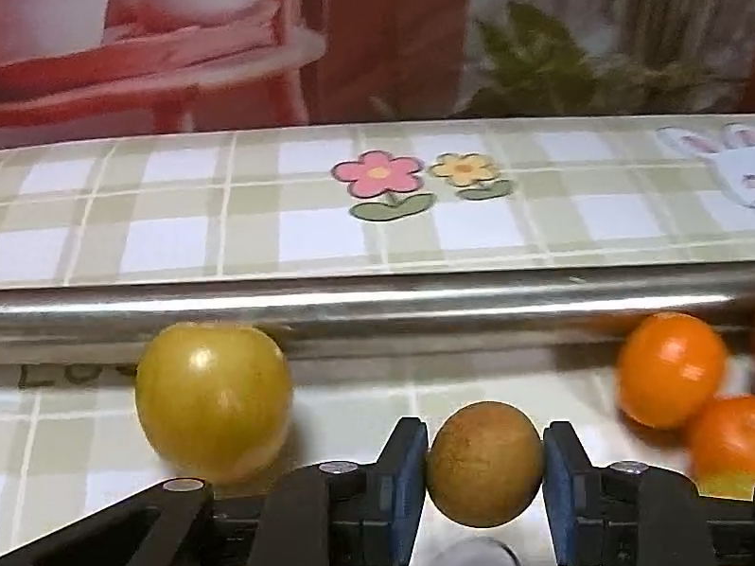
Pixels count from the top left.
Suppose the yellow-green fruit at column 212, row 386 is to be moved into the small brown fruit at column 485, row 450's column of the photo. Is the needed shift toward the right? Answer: yes
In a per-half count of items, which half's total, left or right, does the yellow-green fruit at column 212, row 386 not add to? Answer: right
